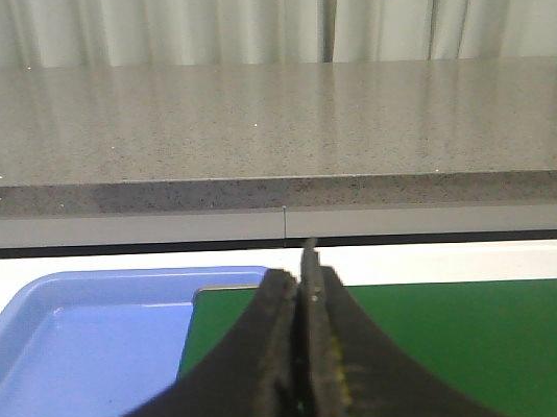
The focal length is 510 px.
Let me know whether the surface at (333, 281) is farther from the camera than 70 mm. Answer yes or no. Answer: Yes
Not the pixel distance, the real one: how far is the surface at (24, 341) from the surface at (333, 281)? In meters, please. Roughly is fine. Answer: Approx. 0.46 m
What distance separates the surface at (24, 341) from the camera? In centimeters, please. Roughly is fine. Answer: Approx. 49 cm
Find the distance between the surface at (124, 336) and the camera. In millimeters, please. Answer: Approx. 497 mm
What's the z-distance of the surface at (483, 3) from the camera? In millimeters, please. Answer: Approx. 1120 mm
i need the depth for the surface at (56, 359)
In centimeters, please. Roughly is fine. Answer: Approx. 47 cm
